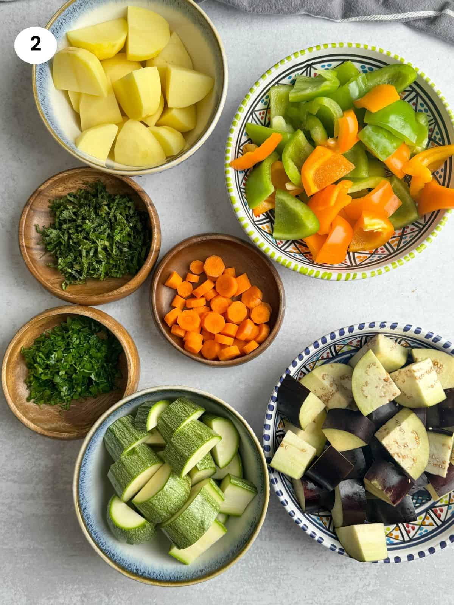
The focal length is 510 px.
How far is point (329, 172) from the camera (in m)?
0.448
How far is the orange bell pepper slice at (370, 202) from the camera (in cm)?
45.6
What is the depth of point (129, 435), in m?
0.445
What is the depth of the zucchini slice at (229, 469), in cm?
47.1
